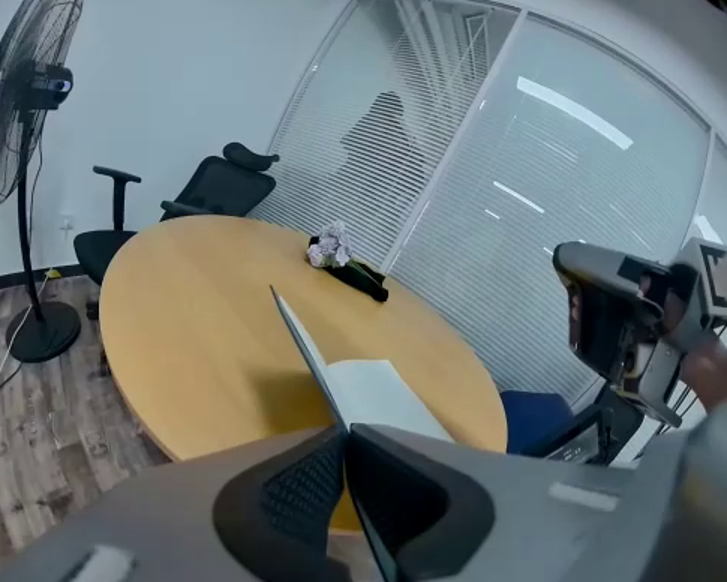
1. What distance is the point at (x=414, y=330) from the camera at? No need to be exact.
The camera is 61cm from the point at (x=414, y=330).
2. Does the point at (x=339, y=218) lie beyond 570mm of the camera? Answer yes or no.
yes
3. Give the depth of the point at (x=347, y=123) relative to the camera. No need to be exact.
111cm.
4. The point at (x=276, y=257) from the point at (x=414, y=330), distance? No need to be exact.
Somewhere around 43cm.
